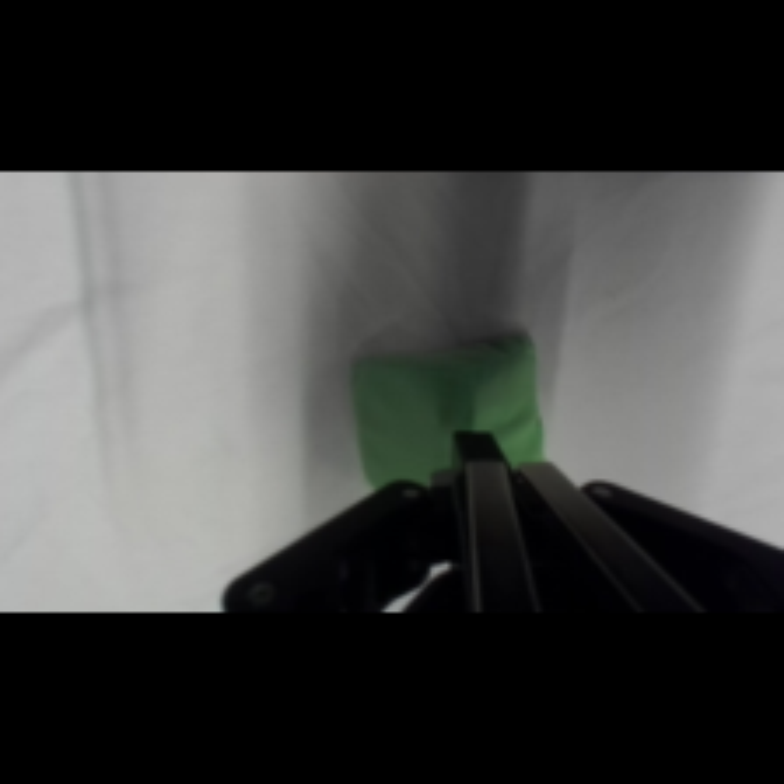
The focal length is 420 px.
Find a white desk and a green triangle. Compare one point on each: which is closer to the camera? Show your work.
White desk: at (176, 351), depth ≈ 22.1 cm
Green triangle: at (439, 407), depth ≈ 19.1 cm
Compare the depths: 19.1 < 22.1
Closer to the camera: green triangle
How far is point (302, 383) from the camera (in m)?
0.228
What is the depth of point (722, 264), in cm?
22.7
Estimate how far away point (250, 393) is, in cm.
22.7
